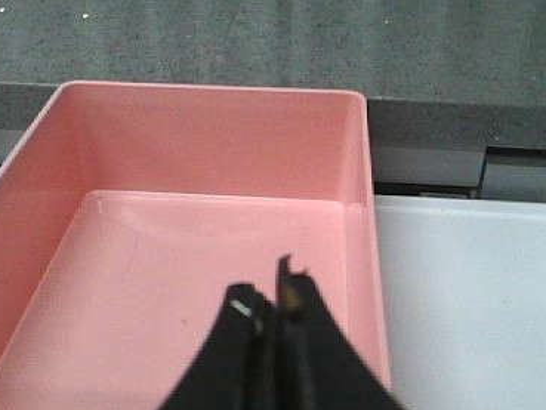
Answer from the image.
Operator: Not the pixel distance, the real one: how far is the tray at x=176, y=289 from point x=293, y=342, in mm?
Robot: 435mm
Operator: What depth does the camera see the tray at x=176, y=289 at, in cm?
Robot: 52.1cm
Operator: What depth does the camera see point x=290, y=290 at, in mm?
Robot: 111mm
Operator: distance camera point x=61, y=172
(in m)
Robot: 0.557m
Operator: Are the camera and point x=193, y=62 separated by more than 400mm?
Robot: yes
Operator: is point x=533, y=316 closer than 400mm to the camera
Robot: no
